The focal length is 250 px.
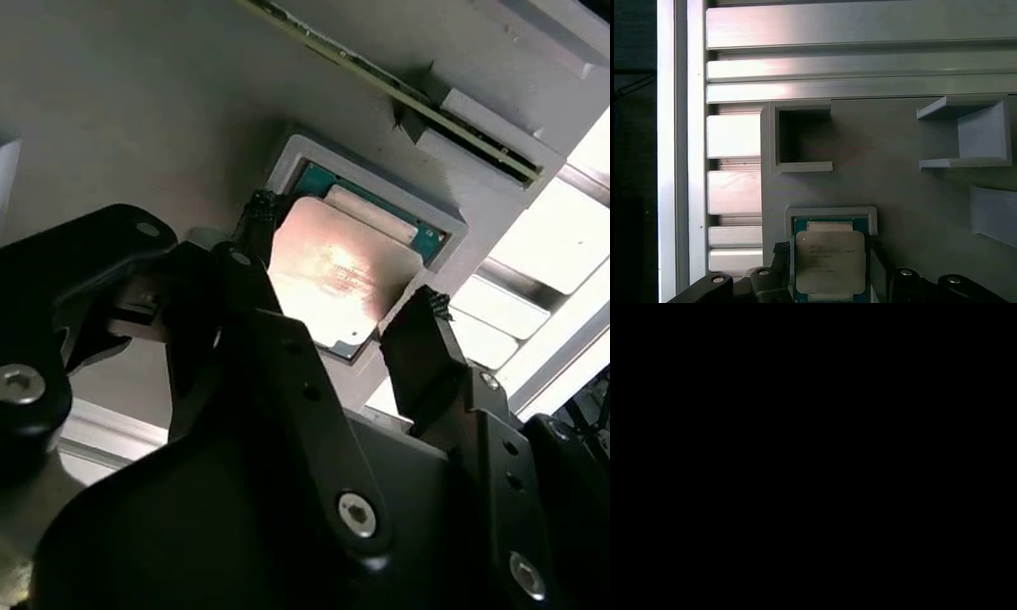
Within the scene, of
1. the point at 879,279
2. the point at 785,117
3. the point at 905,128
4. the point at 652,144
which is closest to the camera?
the point at 879,279

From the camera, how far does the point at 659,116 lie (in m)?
0.181

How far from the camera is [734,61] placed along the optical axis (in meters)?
0.182

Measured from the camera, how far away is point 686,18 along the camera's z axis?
0.185m

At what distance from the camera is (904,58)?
0.179 m

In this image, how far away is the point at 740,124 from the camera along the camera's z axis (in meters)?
0.179

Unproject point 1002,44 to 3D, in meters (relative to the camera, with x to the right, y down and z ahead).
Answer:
(0.135, -0.079, 0.178)

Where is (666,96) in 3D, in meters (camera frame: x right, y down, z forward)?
(-0.108, -0.042, 0.181)

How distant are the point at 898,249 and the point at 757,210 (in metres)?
0.100

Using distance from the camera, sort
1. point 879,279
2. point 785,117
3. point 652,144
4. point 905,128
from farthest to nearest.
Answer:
point 652,144 → point 905,128 → point 785,117 → point 879,279

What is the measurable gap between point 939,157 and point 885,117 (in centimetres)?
4.5

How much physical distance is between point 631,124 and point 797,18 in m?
1.147

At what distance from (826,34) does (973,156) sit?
0.128m

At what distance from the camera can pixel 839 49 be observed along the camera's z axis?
0.596ft

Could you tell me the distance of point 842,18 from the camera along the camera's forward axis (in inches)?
7.09

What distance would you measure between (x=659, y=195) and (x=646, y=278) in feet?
3.663

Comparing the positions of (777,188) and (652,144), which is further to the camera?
(652,144)

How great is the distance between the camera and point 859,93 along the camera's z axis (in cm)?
17.8

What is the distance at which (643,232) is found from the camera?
101.4 cm

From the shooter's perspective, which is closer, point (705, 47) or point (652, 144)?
point (705, 47)

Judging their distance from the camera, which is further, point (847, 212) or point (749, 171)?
point (749, 171)

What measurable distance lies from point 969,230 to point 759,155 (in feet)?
0.500

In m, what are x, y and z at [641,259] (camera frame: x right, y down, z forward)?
(-0.706, 0.433, 1.013)
